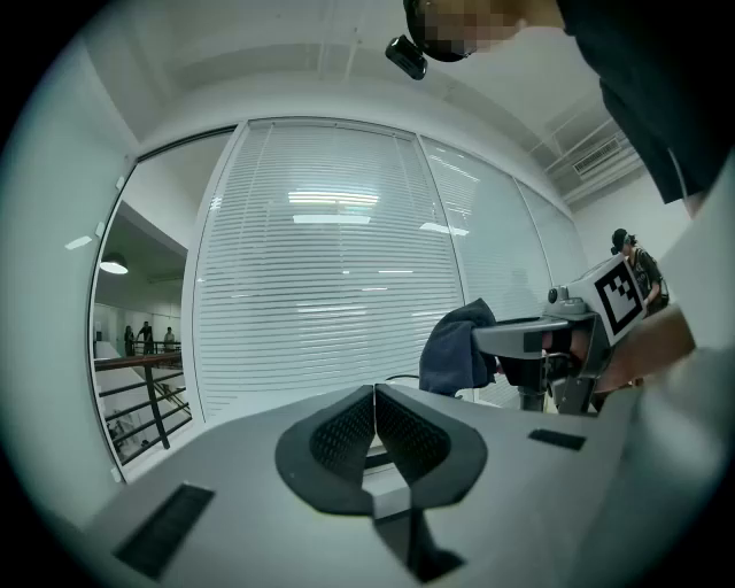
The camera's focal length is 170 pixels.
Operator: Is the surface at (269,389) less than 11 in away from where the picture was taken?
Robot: No.
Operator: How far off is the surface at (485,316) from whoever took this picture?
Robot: It's 162 mm away.
